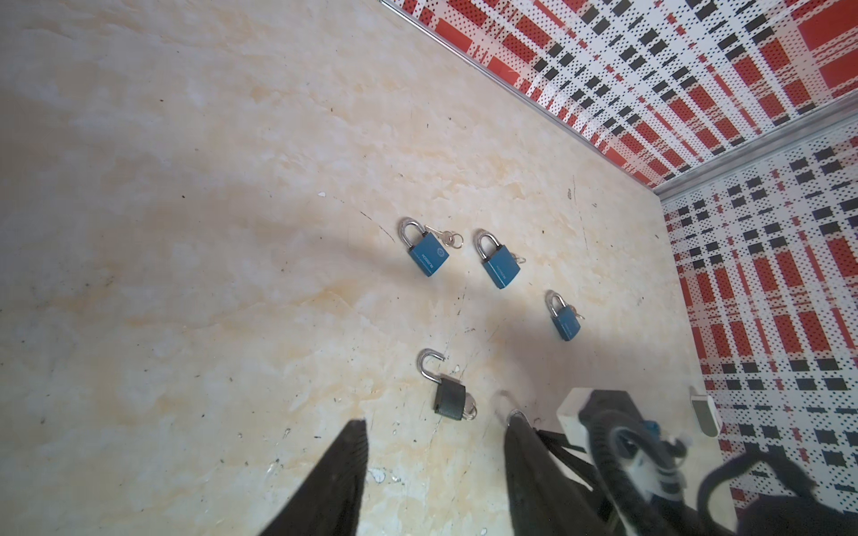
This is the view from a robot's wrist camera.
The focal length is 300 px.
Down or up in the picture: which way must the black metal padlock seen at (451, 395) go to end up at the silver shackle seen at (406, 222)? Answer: up
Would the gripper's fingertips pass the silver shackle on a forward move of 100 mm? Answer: no
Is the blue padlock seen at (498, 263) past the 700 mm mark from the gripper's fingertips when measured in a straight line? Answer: no
